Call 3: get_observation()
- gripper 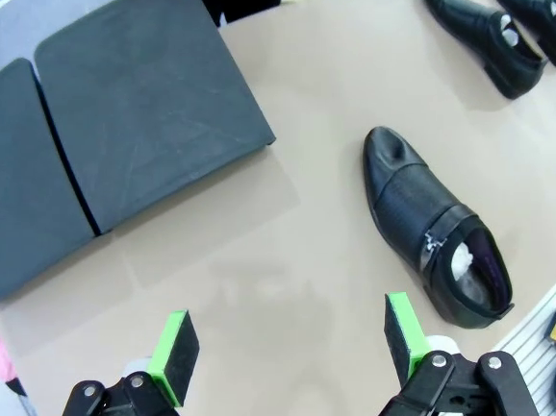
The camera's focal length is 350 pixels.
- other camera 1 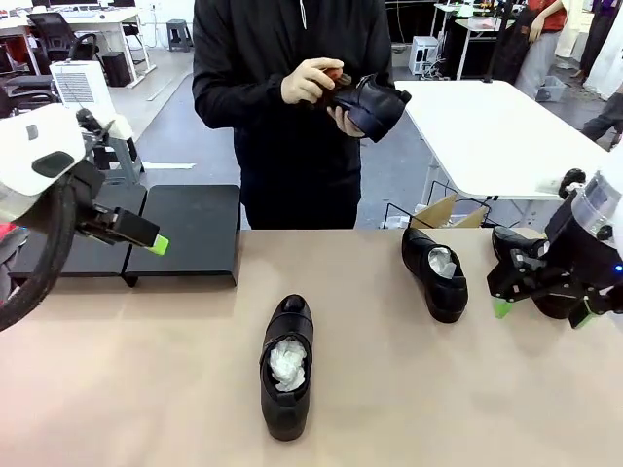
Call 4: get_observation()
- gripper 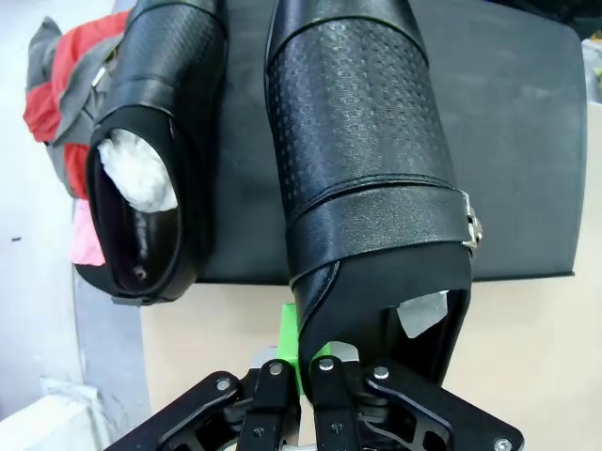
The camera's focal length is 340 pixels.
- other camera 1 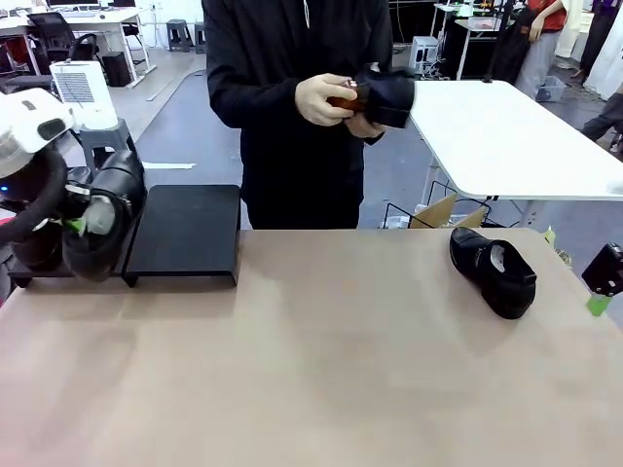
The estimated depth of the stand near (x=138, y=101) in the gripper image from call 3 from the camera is 34.8 cm.
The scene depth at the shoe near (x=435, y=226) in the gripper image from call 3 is 34.5 cm.
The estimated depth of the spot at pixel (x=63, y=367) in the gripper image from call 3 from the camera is 35.8 cm.
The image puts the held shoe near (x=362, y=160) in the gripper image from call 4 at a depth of 12.2 cm.
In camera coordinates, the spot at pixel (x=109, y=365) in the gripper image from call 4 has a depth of 128.1 cm.
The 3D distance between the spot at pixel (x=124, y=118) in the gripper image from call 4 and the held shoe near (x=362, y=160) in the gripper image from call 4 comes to 12.7 cm.
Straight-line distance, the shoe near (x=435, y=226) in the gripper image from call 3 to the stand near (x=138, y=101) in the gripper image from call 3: 34.6 cm.
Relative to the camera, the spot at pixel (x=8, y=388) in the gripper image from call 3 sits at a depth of 112.0 cm.
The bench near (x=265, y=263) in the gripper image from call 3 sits 40.2 cm from the camera.
